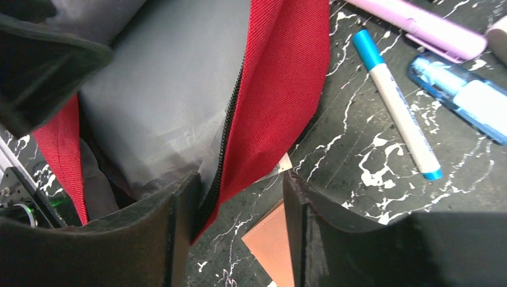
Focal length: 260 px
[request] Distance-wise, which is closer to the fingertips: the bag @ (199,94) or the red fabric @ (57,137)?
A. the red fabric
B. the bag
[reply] B
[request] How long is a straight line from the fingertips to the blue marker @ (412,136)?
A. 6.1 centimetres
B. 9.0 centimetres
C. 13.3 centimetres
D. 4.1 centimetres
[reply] C
